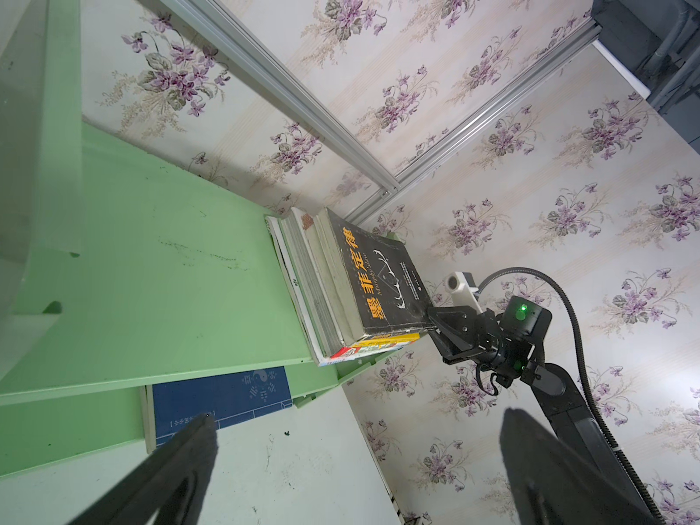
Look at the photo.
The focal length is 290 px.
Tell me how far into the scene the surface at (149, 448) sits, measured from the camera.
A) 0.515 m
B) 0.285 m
B

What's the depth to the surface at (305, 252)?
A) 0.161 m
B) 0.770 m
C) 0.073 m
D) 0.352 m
D

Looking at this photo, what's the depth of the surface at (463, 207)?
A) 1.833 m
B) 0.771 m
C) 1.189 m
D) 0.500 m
B

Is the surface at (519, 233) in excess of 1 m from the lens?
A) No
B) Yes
A

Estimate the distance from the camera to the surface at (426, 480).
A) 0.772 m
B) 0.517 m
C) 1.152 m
A

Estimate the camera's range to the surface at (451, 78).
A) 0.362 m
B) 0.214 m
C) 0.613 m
C

